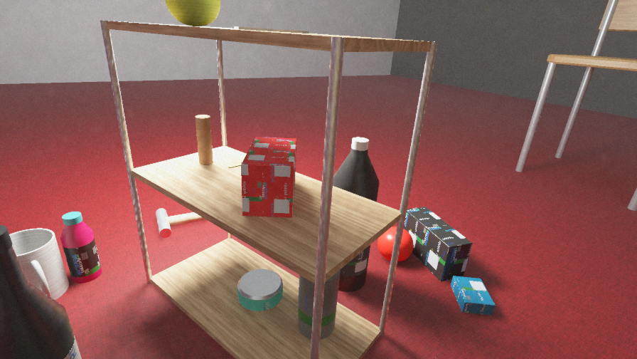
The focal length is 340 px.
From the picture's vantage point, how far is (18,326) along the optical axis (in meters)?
0.32

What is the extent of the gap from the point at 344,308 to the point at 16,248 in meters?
0.62

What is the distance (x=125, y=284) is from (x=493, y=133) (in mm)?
1988

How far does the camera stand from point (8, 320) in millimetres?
319

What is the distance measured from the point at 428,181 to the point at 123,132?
1012 mm

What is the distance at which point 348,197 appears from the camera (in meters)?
0.54

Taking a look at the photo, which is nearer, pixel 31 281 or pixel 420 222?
pixel 31 281

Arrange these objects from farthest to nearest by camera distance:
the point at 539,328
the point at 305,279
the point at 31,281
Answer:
the point at 539,328 → the point at 31,281 → the point at 305,279

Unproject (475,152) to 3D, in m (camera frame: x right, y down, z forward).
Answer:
(0.755, -0.128, 1.622)

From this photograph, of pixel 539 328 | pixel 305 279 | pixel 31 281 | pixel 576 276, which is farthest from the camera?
pixel 576 276

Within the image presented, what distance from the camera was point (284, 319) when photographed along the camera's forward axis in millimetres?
605

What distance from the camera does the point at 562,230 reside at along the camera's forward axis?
981mm

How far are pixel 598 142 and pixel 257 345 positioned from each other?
224.2 centimetres

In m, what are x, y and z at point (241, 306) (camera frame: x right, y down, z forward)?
(-0.143, 0.235, 0.627)

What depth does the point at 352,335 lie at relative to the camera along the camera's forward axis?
0.58 meters

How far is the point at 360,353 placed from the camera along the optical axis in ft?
1.80

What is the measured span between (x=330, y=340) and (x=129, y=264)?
469 mm

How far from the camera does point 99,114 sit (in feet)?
6.13

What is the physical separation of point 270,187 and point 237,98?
7.255 feet

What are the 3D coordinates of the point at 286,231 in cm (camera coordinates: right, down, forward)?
(-4.2, 6.7, 43.8)

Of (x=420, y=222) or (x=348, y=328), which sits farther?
(x=420, y=222)

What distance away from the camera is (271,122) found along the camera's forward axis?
75.45 inches
